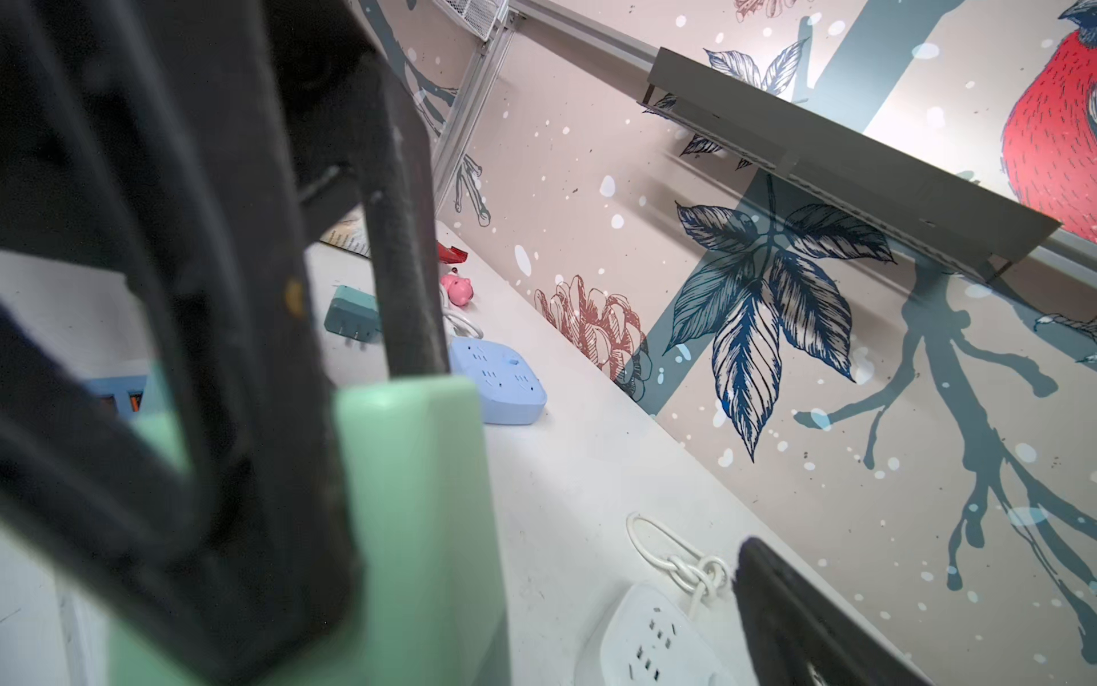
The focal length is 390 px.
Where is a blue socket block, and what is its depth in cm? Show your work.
Pixel: (508, 387)
Endpoints: (472, 338), (525, 424)
Apparent size = sqrt((525 - 472)^2 + (424 - 338)^2) = 101 px
Real size: about 10.4 cm
Depth = focal length * real size / apparent size = 390 * 10.4 / 101 = 40.2 cm
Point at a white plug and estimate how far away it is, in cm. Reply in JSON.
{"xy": [645, 646], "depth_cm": 23.4}
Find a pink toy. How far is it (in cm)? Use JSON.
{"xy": [459, 287], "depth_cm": 52.8}
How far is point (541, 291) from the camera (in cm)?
73.9
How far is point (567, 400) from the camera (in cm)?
49.8
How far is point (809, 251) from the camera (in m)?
0.53
